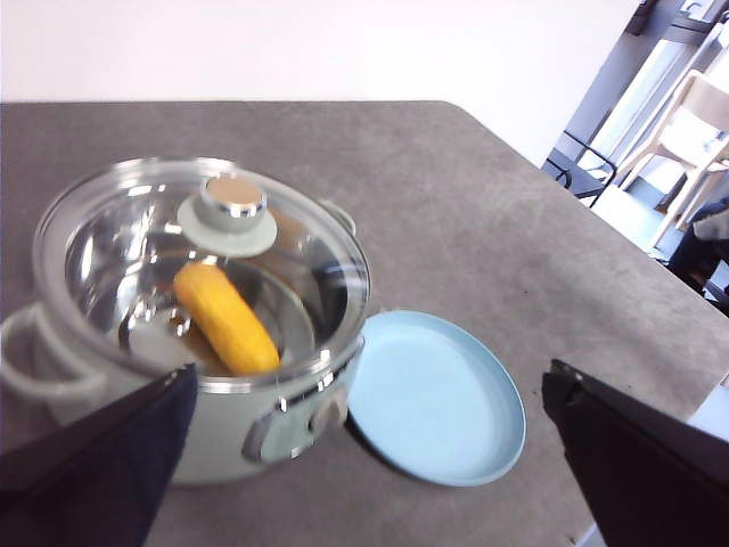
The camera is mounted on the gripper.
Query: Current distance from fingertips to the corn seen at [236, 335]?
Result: 29.7 centimetres
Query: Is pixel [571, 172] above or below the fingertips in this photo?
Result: above
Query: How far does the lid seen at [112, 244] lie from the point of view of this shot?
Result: 42.5 centimetres
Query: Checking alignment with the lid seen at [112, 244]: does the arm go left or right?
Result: left
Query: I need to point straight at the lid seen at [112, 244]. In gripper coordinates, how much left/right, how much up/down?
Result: left 21.3 centimetres, then down 5.4 centimetres
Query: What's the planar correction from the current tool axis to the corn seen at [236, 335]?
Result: left 10.8 centimetres, then down 11.7 centimetres
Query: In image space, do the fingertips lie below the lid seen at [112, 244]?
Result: yes
